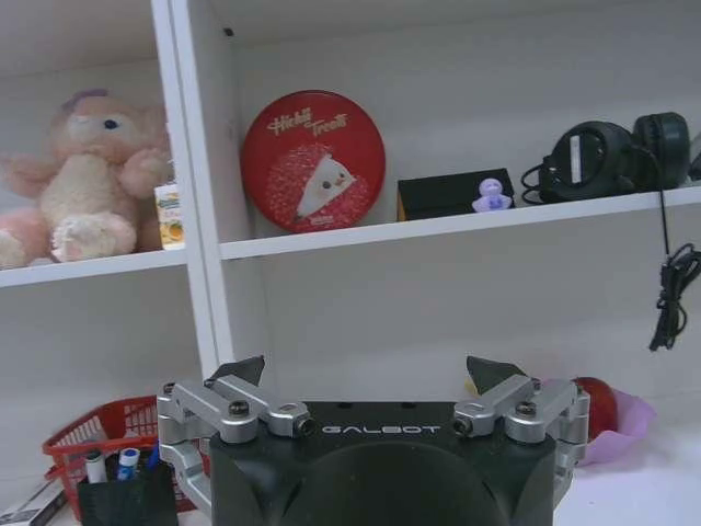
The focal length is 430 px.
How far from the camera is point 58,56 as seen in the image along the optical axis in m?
0.65

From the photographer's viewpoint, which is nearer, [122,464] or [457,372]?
[122,464]

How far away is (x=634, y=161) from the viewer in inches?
19.70

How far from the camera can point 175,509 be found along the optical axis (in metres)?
0.50

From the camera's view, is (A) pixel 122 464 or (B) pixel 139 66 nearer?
(A) pixel 122 464

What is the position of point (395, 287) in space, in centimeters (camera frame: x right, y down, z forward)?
(8.5, 3.8, 72.5)

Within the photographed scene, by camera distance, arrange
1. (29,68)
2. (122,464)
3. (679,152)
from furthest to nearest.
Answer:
1. (29,68)
2. (679,152)
3. (122,464)

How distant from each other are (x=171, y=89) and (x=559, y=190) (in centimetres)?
48.8

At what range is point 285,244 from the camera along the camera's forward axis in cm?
47.9

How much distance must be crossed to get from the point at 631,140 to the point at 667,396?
1.604 feet

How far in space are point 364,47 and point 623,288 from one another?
1.977ft

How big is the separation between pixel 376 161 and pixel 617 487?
52.1cm

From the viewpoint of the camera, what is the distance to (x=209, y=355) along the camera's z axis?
482mm

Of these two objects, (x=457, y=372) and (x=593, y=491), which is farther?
(x=457, y=372)

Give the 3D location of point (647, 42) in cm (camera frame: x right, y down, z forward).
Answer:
(50.9, -37.6, 71.6)

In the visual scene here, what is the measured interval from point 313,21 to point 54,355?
0.69 m

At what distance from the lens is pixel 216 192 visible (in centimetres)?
49.7

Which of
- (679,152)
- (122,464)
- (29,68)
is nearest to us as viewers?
(122,464)

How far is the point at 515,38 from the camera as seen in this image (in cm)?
70.9

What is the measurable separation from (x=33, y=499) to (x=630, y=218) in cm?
102.9

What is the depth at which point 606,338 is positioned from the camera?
735 millimetres

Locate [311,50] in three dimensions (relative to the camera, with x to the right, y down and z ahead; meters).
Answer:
(-0.056, -0.353, 0.702)

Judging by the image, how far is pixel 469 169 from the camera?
28.23 inches
